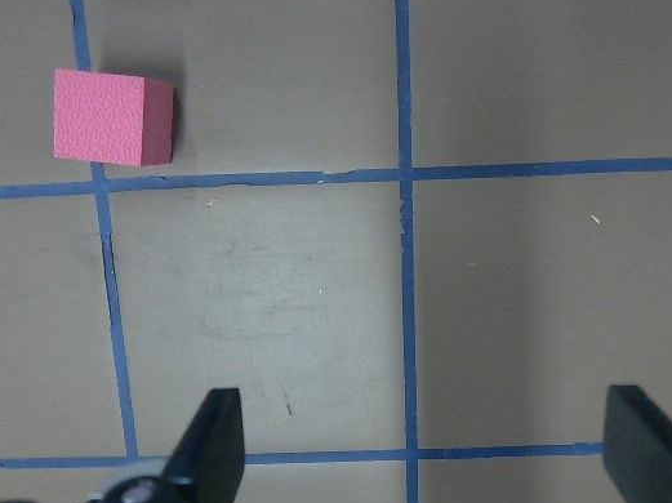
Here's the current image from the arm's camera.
Along the approach axis only, how far from the fingertips to the pinkish-red block?
A) 0.142m
B) 0.260m
C) 0.077m
B) 0.260m
How far must the arm move sideways so the gripper is aligned with the pinkish-red block?
A) right 0.197m
B) left 0.197m
B) left 0.197m
Tell me whether the pinkish-red block is above or below the gripper axis in the wrist view, and how far.
A) up 0.074m
B) down 0.074m
A) up 0.074m
